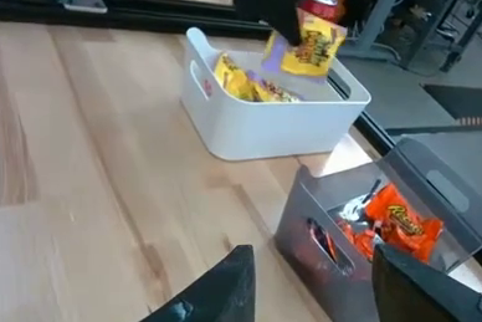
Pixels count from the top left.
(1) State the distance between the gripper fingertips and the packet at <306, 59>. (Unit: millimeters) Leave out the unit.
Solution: 399
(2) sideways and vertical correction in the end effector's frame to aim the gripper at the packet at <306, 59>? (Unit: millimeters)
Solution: right 12, up 41
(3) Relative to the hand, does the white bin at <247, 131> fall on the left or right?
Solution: left
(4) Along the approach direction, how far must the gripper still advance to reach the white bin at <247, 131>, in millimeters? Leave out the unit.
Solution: 306
